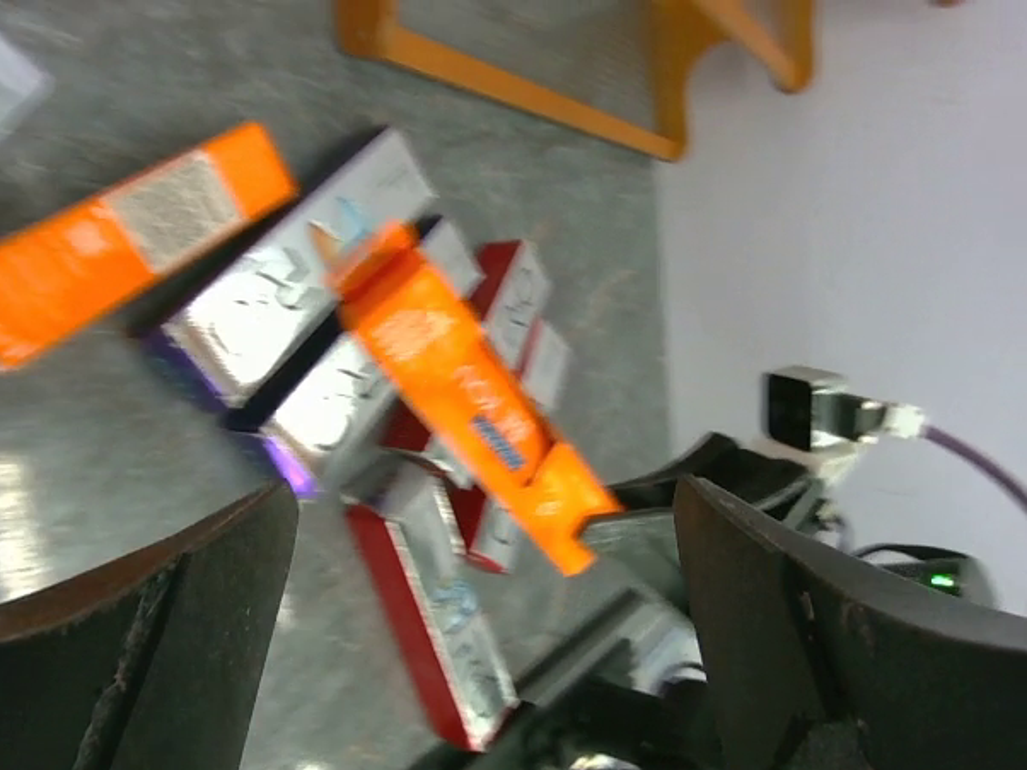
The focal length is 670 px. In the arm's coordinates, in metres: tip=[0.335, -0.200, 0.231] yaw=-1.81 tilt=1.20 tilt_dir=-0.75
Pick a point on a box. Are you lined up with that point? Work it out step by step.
Box: pixel (31, 289)
Where the gripper would land, going straight down: (85, 478)
Error right in the picture ≈ -0.034 m
Error up in the picture ≈ 0.070 m
Picture right, in the arm's axes = (cos(yaw), sin(yaw)) = (cos(-1.81), sin(-1.81)) = (-0.237, -0.972)
Picture up, in the arm's axes = (-sin(yaw), cos(yaw)) = (0.972, -0.237)
Move = error right * picture right + error up * picture up = -0.034 * (-0.237, -0.972) + 0.070 * (0.972, -0.237) = (0.076, 0.016) m
New position = tip + move = (0.335, -0.200) + (0.076, 0.016) = (0.411, -0.184) m
Distance to move = sqrt(0.076^2 + 0.016^2) = 0.078 m
Lined up (within 0.02 m)? 0.078 >= 0.02, so no
